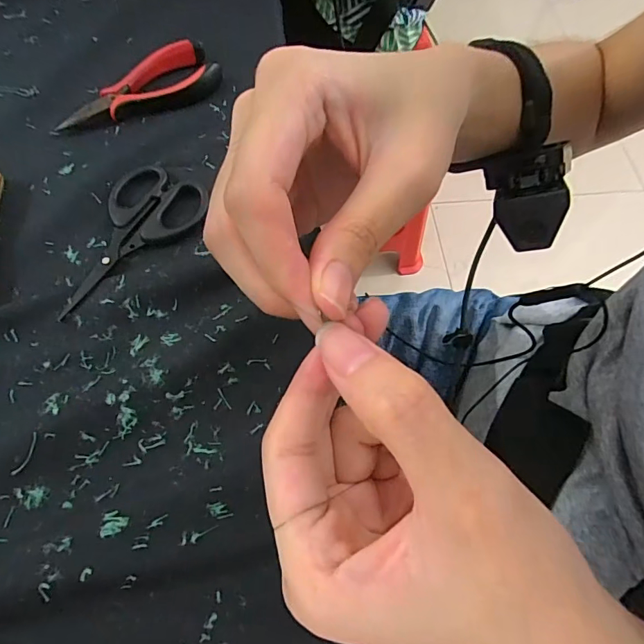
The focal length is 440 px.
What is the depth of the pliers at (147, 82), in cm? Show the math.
Edge pixels: (52, 132), (220, 69)
Physical size across the line of sight ≈ 12.8 cm
Apparent size = √((220 - 52)² + (132 - 69)²) = 179 px
Depth = focal length × physical size / apparent size = 440 × 12.8 / 179 = 31.5 cm
